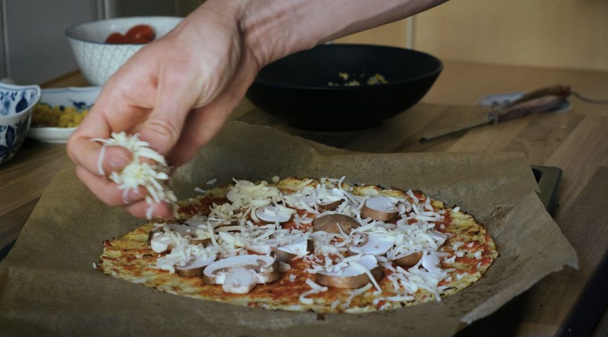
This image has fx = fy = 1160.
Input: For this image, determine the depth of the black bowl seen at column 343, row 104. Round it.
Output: 1.18m
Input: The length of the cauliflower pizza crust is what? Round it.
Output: 0.32m
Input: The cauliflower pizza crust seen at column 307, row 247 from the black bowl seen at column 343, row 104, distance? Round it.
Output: 0.27m
